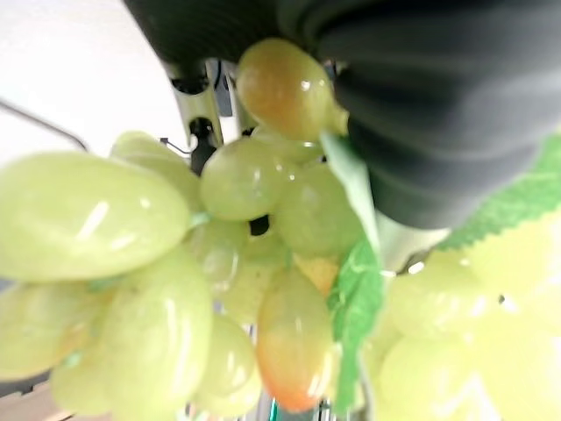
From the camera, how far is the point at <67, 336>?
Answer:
about 0.076 m
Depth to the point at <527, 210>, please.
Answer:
about 0.084 m
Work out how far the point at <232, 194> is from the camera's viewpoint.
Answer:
about 0.085 m
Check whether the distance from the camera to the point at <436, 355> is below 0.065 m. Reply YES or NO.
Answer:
NO
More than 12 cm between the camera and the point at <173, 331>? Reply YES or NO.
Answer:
NO
